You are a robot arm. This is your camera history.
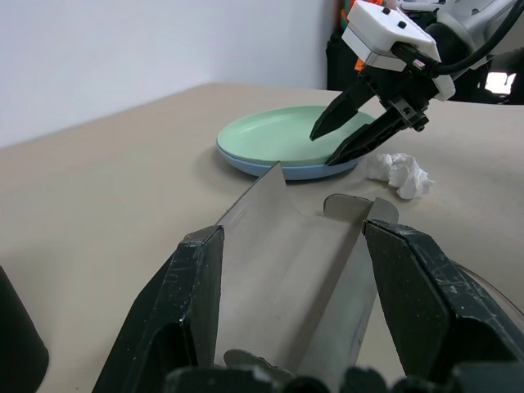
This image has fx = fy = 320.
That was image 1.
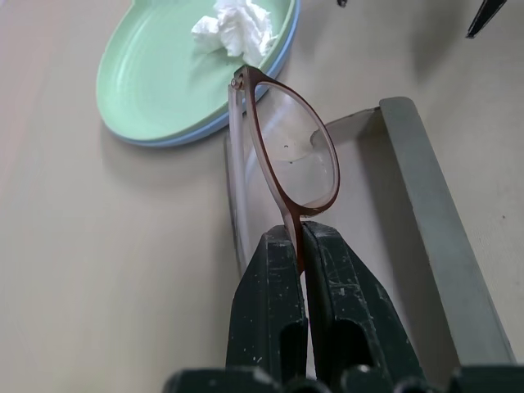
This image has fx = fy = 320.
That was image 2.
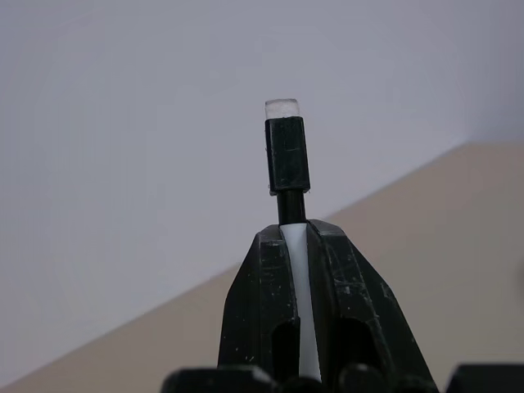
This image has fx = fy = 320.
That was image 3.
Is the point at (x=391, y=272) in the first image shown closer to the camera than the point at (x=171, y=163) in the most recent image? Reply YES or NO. YES
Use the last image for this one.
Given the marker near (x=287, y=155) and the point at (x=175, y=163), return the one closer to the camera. The marker near (x=287, y=155)
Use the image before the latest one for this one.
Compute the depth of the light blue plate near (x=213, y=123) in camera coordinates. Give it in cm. 22.2 centimeters
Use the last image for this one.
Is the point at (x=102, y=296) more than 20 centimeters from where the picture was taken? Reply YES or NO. YES
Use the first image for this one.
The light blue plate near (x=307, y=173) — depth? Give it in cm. 32.9 centimeters
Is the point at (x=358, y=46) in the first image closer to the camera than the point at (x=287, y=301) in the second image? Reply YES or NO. NO
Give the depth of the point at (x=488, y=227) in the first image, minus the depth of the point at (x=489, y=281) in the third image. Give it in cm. -6.7 centimeters
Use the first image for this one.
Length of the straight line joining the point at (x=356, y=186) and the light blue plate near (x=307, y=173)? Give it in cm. 5.2 centimeters
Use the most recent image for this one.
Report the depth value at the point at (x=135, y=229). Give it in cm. 54.0 centimeters
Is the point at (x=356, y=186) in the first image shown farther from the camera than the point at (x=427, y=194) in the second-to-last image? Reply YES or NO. YES
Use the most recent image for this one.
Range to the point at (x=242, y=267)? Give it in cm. 7.4 centimeters
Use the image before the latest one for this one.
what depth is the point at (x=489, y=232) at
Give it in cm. 15.0 centimeters
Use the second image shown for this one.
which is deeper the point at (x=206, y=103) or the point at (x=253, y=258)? The point at (x=206, y=103)
